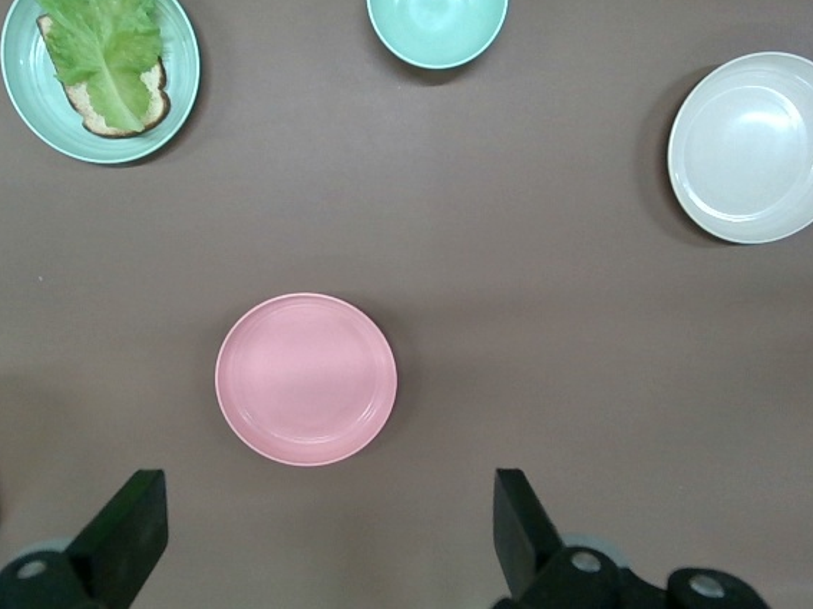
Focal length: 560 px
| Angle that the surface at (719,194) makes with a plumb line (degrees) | 89 |
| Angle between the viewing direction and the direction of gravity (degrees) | 13 |
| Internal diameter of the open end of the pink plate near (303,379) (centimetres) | 18.2 |
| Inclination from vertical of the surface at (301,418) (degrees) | 88 |
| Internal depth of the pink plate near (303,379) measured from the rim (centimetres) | 1.8 |
